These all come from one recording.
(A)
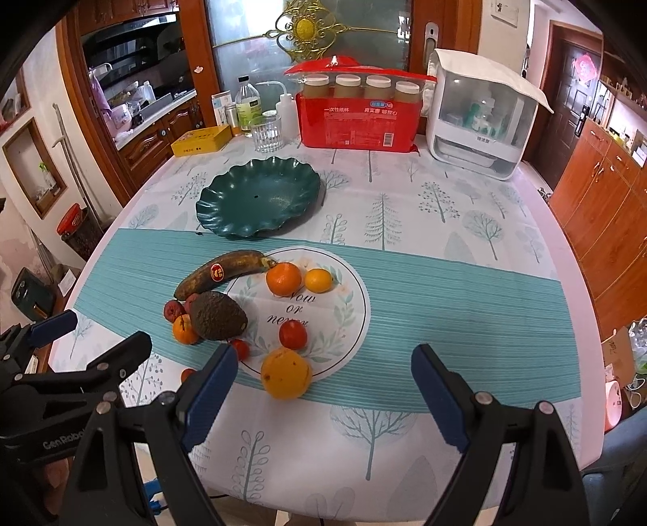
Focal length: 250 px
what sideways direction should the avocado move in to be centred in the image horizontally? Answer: right
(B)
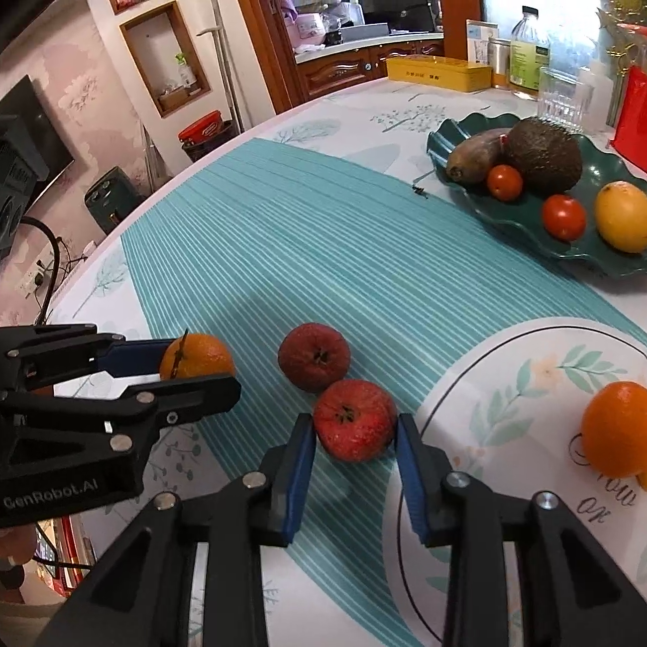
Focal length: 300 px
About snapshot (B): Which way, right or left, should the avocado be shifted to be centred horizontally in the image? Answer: left
